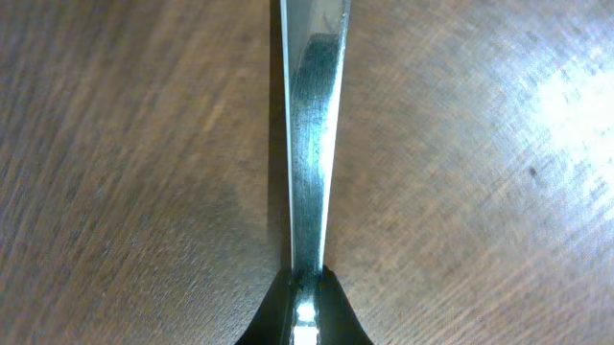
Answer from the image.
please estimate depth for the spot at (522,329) Around 9.9 cm
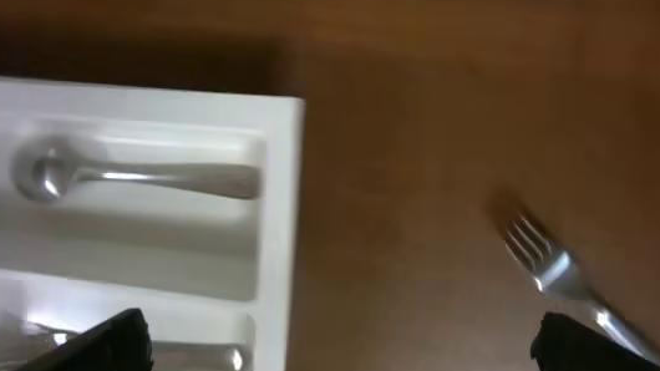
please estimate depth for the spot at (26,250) Around 27.9 cm
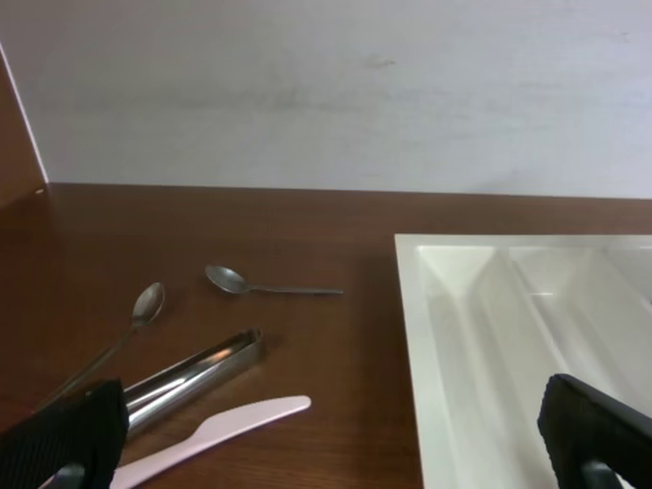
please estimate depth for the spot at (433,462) Around 21.9 cm
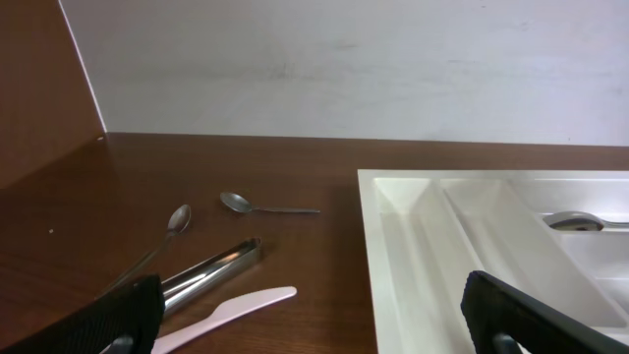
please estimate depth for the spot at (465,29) Around 50.6 cm
